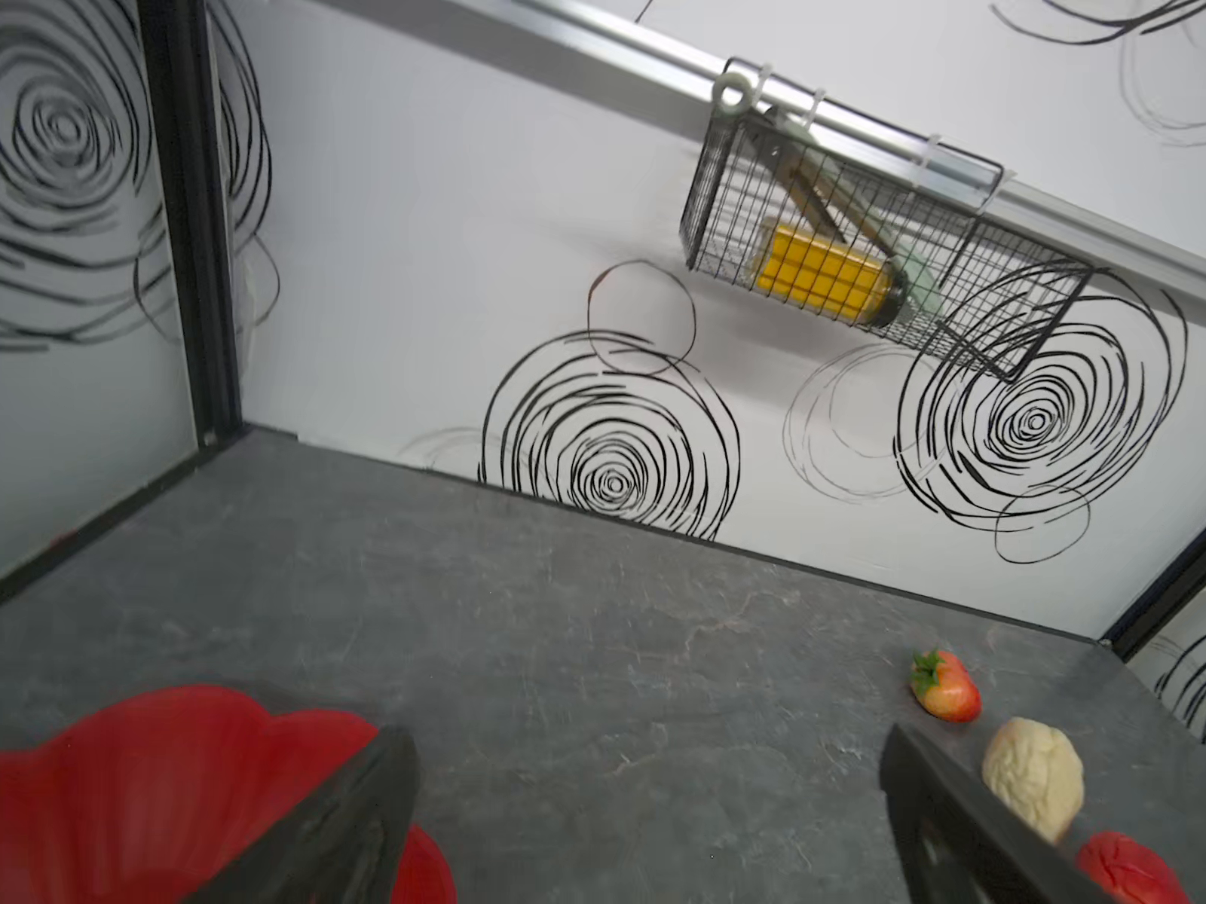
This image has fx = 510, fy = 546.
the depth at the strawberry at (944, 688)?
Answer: 47.2 cm.
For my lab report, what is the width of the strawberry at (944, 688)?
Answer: 5.2 cm.
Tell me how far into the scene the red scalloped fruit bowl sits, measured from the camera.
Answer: 24.7 cm.
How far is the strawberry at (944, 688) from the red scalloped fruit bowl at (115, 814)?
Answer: 58.4 cm.
